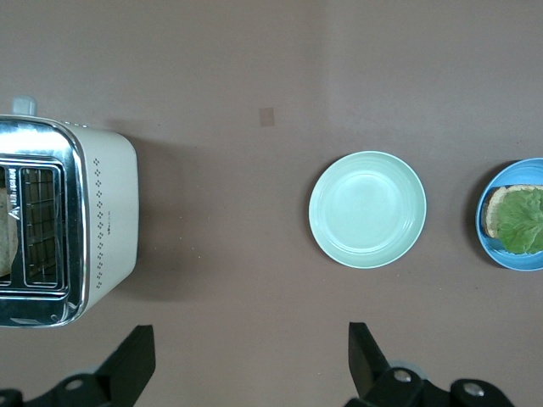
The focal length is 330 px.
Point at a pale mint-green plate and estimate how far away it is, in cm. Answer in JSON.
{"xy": [368, 198], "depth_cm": 56.0}
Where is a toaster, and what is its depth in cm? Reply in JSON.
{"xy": [70, 208], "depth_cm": 37.2}
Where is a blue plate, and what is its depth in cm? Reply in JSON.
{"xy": [527, 171], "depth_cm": 56.3}
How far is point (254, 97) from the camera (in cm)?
53.8
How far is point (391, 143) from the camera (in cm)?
55.7
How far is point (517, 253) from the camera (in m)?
0.551
